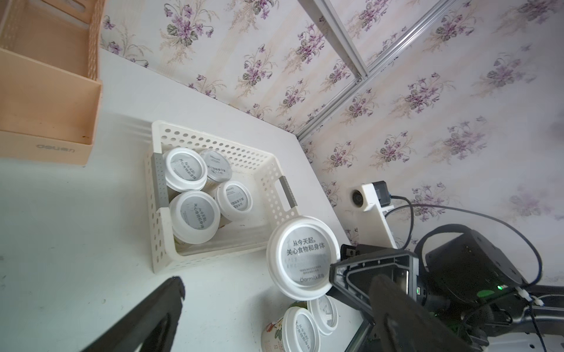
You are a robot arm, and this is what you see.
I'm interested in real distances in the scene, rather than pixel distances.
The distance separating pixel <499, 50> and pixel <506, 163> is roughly 34.5 cm.
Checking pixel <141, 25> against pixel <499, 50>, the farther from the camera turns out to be pixel <499, 50>.
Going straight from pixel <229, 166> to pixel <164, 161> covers 13.8 cm.
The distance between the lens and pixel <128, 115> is 37.1 cm.
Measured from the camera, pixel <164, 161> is 28.0 cm away.
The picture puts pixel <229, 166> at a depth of 40.4 cm.
